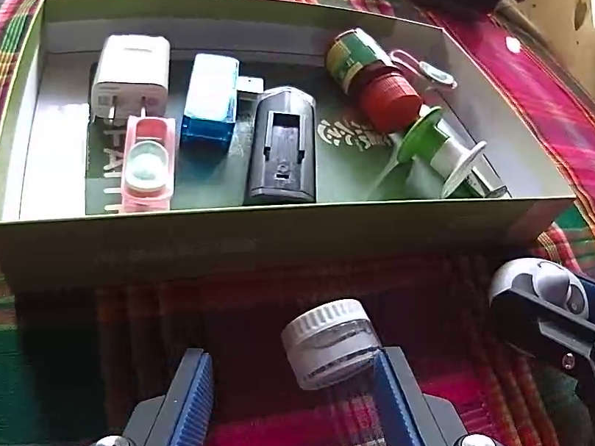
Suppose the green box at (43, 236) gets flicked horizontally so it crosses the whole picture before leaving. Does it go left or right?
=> right
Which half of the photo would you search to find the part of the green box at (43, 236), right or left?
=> left
